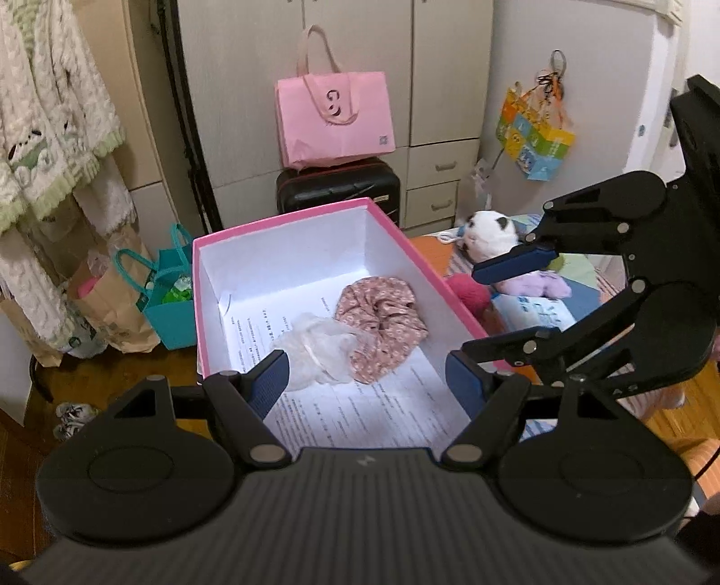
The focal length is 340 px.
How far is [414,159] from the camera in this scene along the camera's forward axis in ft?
3.950

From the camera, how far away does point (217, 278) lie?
0.369 meters

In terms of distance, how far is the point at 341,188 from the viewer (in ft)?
3.007

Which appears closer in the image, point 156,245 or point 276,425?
point 276,425

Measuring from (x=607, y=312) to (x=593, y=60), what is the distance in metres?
0.967

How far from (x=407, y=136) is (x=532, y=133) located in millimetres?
451

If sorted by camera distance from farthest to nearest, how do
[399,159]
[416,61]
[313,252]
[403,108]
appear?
[399,159]
[403,108]
[416,61]
[313,252]

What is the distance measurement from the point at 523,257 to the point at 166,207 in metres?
1.192

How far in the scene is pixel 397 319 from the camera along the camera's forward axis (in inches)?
13.30

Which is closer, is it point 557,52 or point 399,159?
point 557,52

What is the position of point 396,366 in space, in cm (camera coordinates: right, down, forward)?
(3.3, 8.9, 32.9)

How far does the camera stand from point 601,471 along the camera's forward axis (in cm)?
4.3

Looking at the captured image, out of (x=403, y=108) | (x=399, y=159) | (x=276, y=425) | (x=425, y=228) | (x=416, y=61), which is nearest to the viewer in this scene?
(x=276, y=425)

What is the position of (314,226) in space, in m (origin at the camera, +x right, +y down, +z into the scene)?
(-0.057, -0.060, 0.386)

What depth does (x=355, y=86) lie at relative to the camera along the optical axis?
849 mm

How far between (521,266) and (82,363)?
158.6cm

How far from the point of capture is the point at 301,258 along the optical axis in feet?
1.335

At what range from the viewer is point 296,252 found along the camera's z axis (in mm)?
397

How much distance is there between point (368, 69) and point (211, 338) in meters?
0.958

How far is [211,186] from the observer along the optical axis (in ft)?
3.146

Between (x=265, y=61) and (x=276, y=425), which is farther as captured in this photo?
(x=265, y=61)

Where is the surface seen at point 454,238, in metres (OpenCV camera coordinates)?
(0.140, -0.061, 0.502)

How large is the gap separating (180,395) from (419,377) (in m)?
0.278
